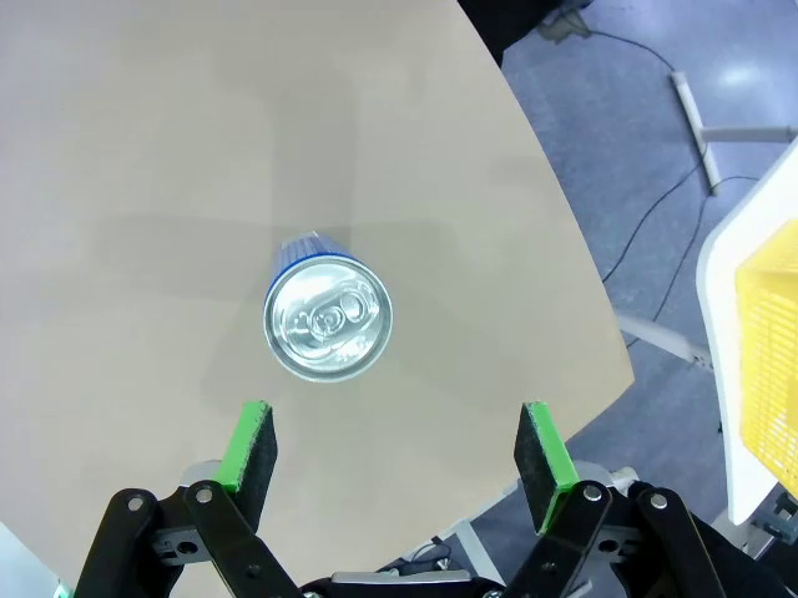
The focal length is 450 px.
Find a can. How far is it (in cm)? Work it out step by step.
Position in the image: (328, 312)
Edge pixels: (266, 293), (390, 328)
Apparent span = sqrt((390 - 266)^2 + (328 - 293)^2) = 129 px
Physical span: about 5.2 cm
Depth = focal length * physical span / apparent span = 450 * 5.2 / 129 = 18.1 cm
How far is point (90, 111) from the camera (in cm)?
23.5
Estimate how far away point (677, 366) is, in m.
1.62
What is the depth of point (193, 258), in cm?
28.0
